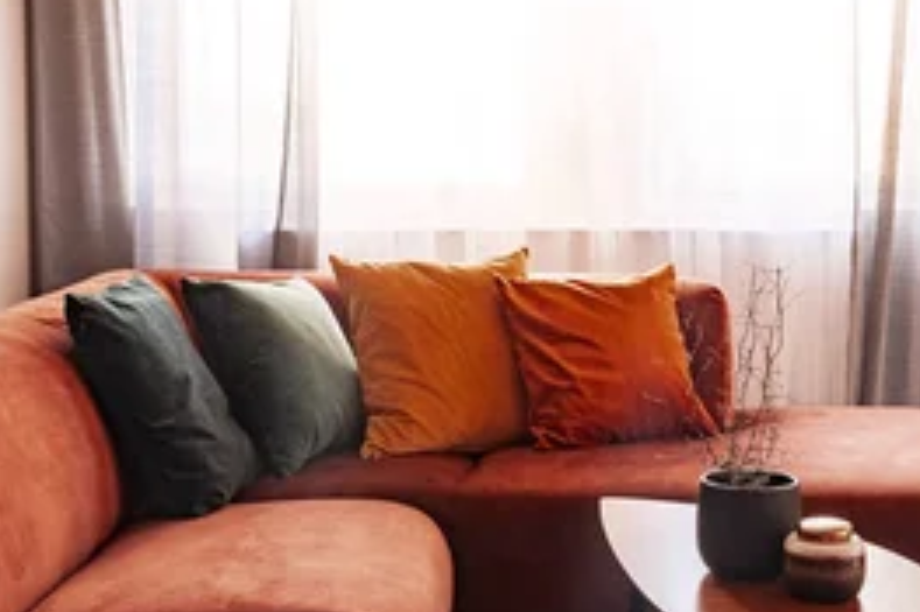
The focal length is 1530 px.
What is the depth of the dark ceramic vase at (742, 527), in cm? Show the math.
Opposite edges: (748, 469), (748, 584)
Physical size ≈ 15.8 cm
Size in pixels = 584 - 469 = 115 px
Distance = focal length · physical size / size in pixels = 1530 · 15.8 / 115 = 210.2 cm
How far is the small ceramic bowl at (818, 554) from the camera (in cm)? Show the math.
Opposite edges: (823, 515), (823, 602)
Physical size ≈ 11.6 cm
Size in pixels = 602 - 515 = 87 px
Distance = focal length · physical size / size in pixels = 1530 · 11.6 / 87 = 204.0 cm
